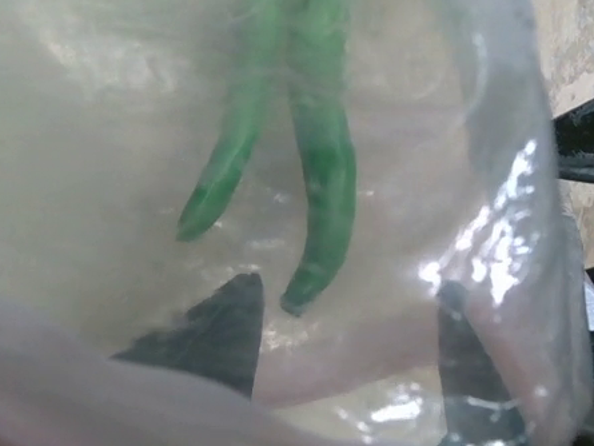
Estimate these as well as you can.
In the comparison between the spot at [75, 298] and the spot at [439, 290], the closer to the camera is the spot at [75, 298].
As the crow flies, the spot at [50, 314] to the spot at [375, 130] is 13.5 cm.
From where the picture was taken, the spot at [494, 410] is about 7.7 cm away.
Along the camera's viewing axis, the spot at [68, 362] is 18.8 cm out.
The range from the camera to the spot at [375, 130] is 23.7 cm.
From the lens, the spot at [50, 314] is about 18.4 cm away.
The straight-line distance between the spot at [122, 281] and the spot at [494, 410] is 14.0 cm.
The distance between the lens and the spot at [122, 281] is 19.1 cm.
